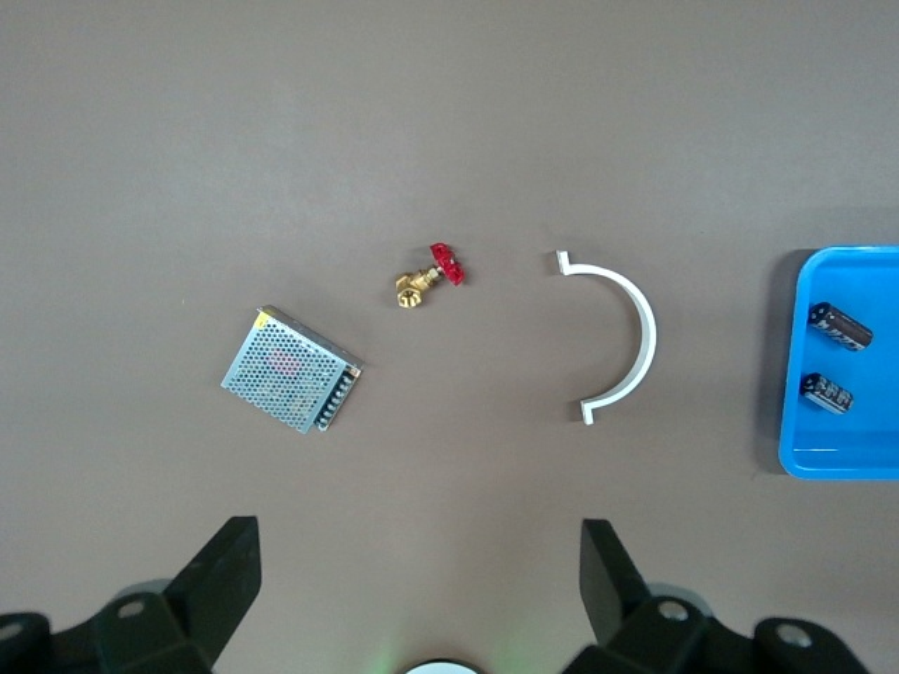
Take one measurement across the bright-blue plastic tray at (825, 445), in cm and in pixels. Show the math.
Actual size ≈ 26.3 cm
Edge pixels: (839, 247), (839, 479)
Size in pixels = 479 - 247 = 232 px
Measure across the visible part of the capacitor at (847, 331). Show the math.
Actual size ≈ 7.0 cm
Edge pixels: (812, 308), (867, 345)
Size in pixels = sqrt((867 - 812)^2 + (345 - 308)^2) = 66 px
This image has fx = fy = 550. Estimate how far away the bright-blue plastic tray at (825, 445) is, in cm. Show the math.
Depth = focal length * actual size / size in pixels = 550 * 26.3 / 232 = 62.3 cm
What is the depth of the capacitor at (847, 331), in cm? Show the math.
Depth = focal length * actual size / size in pixels = 550 * 7.0 / 66 = 58.3 cm
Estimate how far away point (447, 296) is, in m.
0.618
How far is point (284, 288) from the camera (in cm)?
61.9
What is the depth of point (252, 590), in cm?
14.7
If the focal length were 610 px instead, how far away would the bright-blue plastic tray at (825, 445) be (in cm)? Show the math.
Depth = focal length * actual size / size in pixels = 610 * 26.3 / 232 = 69.2 cm
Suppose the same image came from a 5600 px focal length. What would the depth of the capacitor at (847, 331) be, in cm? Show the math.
Depth = focal length * actual size / size in pixels = 5600 * 7.0 / 66 = 593.9 cm
